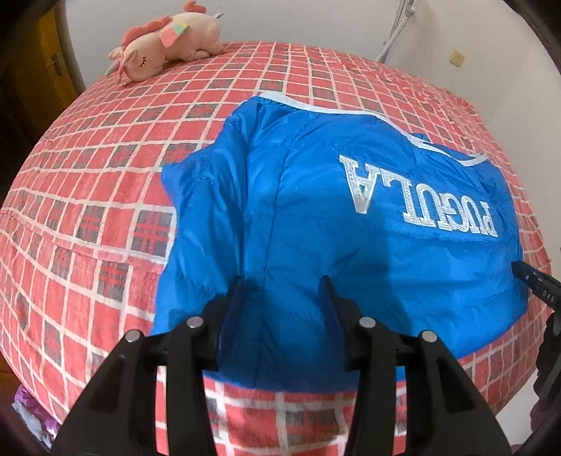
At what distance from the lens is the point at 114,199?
0.19 m

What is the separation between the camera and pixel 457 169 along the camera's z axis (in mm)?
203

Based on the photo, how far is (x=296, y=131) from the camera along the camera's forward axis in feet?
0.57

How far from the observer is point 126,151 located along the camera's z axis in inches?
8.87

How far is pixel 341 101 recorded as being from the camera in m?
0.32

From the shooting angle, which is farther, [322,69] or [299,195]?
[322,69]

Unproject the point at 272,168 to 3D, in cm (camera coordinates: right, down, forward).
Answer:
(-0.7, -4.6, 15.5)

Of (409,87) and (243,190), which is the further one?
(409,87)

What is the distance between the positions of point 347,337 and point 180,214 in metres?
0.13

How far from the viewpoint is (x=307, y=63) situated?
400 mm

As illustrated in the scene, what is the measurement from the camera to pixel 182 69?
35.7 centimetres

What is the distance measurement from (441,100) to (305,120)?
646mm

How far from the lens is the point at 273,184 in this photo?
149mm

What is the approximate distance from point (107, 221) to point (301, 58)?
1.811 feet

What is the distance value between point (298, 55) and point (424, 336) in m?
0.63

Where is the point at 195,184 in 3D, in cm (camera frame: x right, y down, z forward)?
(-6.2, -3.4, 14.5)

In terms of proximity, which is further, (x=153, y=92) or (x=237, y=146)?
(x=153, y=92)

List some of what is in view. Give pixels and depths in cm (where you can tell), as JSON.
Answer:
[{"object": "blue puffer jacket", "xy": [333, 218], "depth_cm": 14.3}, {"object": "plush unicorn", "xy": [168, 39]}, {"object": "bed", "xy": [88, 218]}]
